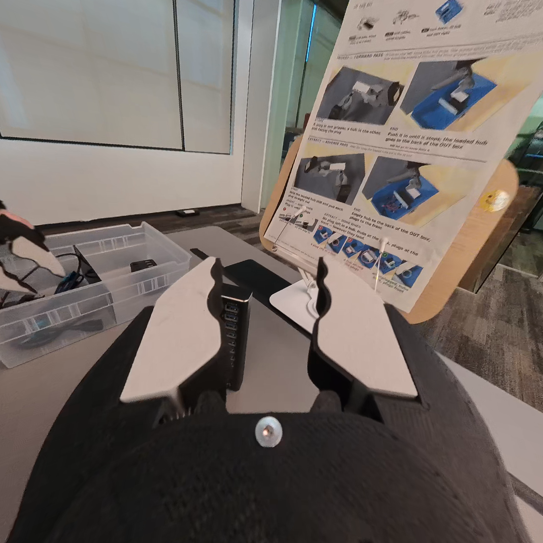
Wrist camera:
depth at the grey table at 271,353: 399 mm.
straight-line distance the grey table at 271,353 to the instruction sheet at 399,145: 374 mm.
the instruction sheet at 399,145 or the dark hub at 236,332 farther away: The instruction sheet.
